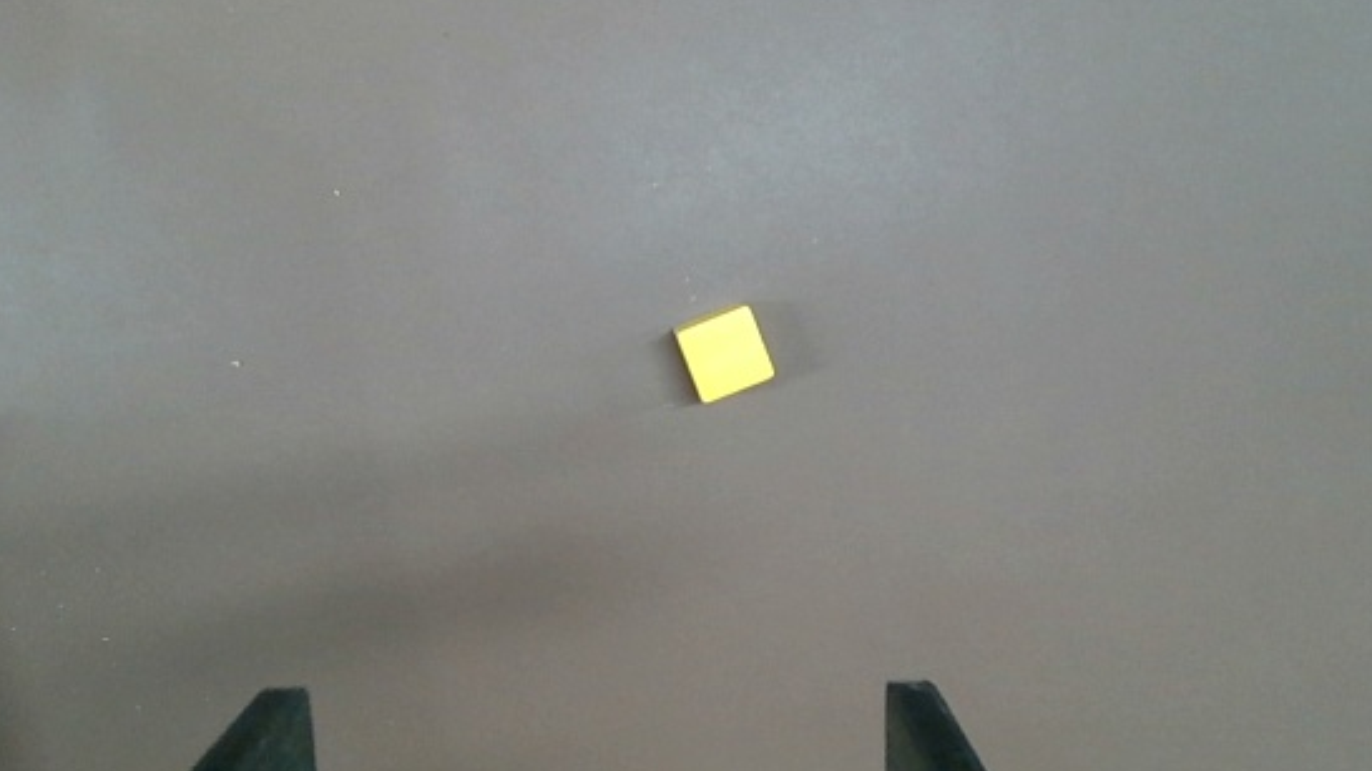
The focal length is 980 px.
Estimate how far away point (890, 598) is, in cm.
69.4
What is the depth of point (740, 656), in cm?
69.5
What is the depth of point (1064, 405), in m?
0.684
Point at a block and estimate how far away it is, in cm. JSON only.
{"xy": [724, 355], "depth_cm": 66.4}
